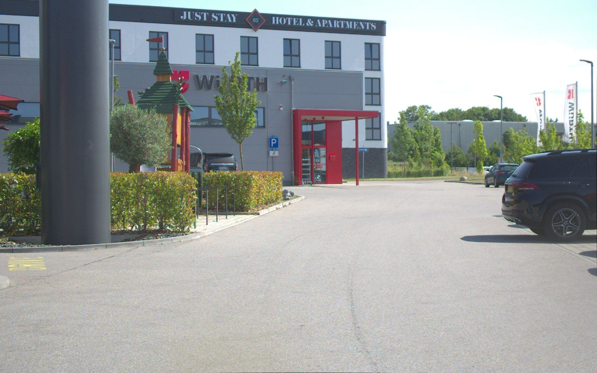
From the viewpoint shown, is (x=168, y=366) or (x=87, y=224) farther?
(x=87, y=224)

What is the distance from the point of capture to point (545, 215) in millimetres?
20304

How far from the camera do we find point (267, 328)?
9.99 meters

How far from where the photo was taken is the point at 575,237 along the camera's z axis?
20297 millimetres

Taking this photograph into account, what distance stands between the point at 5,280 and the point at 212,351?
5044 millimetres

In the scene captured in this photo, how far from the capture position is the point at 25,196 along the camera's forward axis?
20.1 metres

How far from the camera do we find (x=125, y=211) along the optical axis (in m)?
20.6

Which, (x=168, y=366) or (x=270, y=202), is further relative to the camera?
(x=270, y=202)

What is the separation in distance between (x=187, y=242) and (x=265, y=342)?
32.2ft

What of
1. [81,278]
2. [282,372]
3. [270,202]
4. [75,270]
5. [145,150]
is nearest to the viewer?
[282,372]

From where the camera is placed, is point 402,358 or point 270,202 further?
point 270,202

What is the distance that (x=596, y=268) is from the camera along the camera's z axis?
1554 cm

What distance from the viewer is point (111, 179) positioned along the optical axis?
738 inches

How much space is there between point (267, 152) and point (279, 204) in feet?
90.1

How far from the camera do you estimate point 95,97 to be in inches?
732

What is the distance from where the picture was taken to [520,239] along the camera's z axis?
20.7 metres

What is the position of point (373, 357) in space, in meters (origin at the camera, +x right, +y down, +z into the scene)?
(0.61, 1.39, 8.52)

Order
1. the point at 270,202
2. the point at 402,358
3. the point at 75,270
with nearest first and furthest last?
the point at 402,358 → the point at 75,270 → the point at 270,202

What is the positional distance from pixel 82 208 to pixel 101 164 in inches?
32.6

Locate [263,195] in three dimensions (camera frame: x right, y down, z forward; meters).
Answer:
(-0.91, 0.35, 29.74)

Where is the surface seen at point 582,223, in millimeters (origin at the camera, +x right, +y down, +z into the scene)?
(5465, 777, 20327)

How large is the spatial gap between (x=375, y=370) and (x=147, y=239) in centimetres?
1212

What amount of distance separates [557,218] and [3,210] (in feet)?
34.4
